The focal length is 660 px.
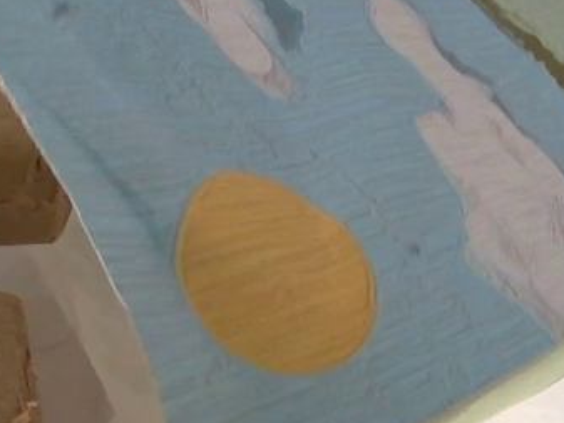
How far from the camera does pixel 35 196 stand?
0.138m

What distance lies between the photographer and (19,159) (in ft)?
0.413

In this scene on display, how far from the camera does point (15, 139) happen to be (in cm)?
12.1

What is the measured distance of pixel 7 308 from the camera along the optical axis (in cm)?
10.1
